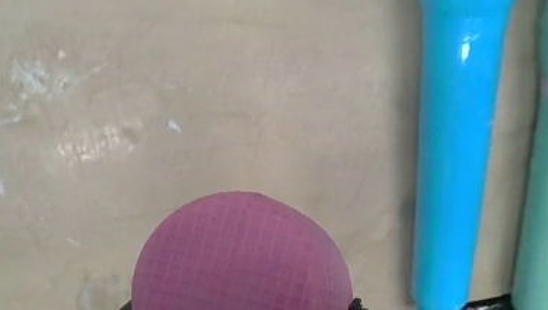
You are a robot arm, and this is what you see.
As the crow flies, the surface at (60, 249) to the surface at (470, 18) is 9 inches.
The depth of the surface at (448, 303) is 13 inches.
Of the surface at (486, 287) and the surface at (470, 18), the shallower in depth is the surface at (470, 18).
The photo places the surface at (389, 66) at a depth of 12 inches.
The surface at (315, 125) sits 12 inches from the camera.
